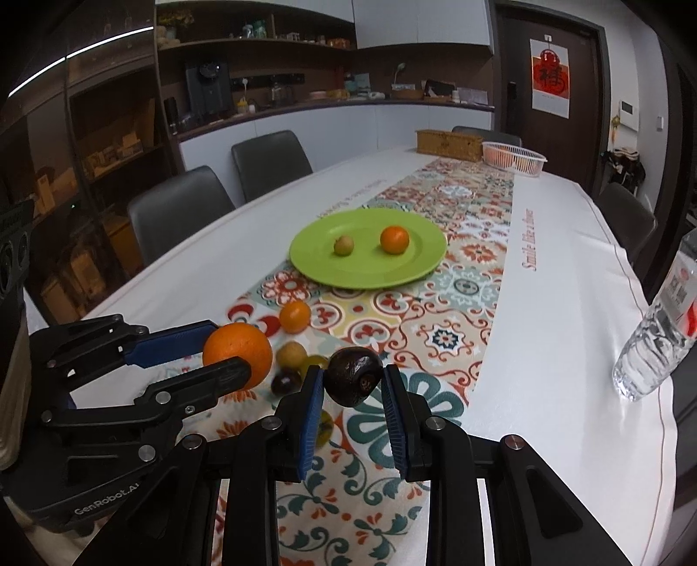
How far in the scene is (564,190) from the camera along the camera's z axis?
0.644m

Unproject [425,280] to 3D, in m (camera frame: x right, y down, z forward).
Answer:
(0.089, -0.024, 0.322)

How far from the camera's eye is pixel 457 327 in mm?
260

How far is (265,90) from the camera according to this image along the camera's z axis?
1.291 m

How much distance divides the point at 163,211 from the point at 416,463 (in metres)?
0.996

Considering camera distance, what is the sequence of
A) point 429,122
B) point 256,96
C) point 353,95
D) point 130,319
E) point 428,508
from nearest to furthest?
point 428,508 < point 130,319 < point 256,96 < point 429,122 < point 353,95

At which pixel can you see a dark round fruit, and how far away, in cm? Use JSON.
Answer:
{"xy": [285, 383], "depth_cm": 20.4}

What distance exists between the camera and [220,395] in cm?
10.9

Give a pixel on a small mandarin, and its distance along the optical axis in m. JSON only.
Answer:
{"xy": [294, 317], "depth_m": 0.261}

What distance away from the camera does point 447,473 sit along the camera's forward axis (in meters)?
0.056

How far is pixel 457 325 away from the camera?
26.2 centimetres

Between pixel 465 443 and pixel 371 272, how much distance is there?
27.7cm

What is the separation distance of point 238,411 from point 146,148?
114.6cm

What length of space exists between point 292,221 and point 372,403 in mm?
391

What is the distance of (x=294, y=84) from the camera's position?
4.748 feet

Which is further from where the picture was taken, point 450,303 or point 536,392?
point 450,303

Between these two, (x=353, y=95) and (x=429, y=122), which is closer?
(x=429, y=122)

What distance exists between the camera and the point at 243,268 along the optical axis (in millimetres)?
380

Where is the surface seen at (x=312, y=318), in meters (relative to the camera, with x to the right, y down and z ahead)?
(-0.043, 0.020, 0.288)

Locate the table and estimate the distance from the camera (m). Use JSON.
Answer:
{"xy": [562, 330], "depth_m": 0.238}

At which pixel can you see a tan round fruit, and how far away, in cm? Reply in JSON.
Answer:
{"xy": [292, 354], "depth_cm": 22.3}
